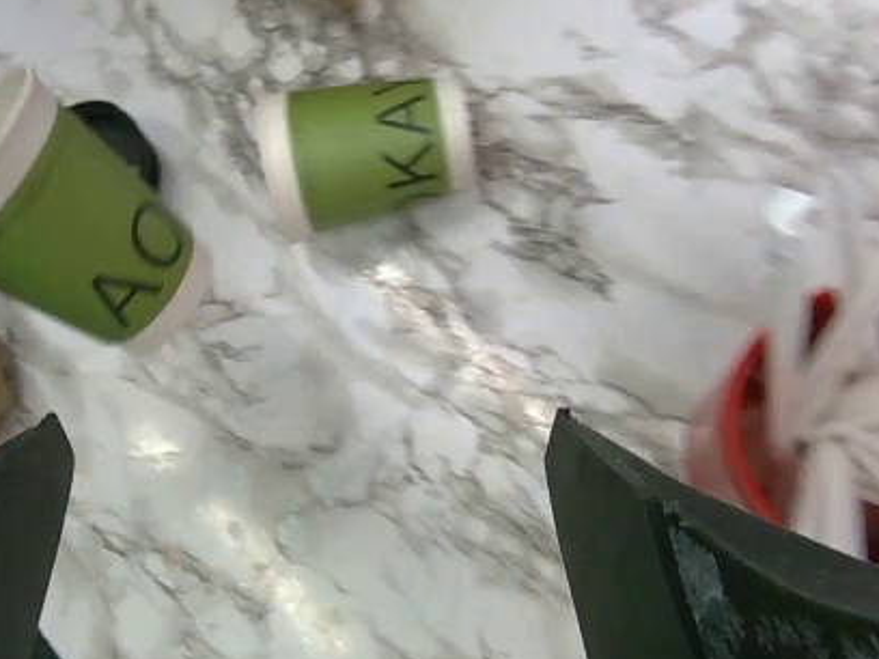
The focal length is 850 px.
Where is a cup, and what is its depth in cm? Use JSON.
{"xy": [39, 214], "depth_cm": 31.7}
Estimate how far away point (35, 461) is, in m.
0.133
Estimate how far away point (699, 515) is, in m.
0.098
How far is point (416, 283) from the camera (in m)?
0.499
